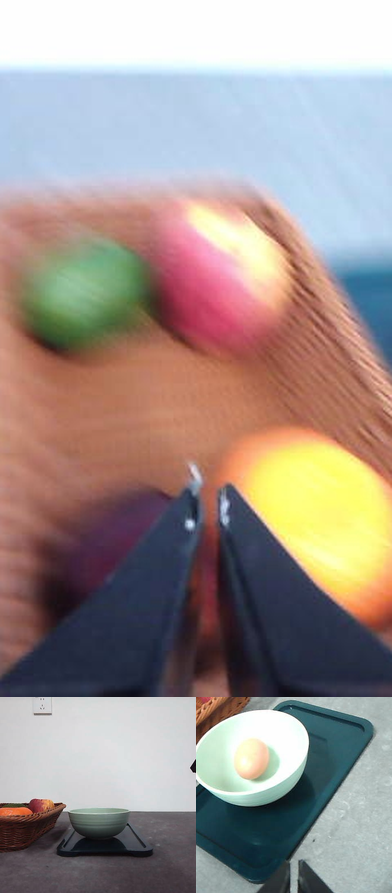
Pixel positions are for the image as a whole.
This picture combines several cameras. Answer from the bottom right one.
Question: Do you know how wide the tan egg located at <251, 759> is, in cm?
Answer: Something like 4.5 cm.

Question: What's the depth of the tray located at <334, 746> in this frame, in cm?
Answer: Approximately 35.2 cm.

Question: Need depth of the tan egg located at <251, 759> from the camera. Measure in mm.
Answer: The camera is 309 mm from the tan egg located at <251, 759>.

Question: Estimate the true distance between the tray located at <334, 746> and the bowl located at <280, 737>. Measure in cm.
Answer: Around 7.6 cm.

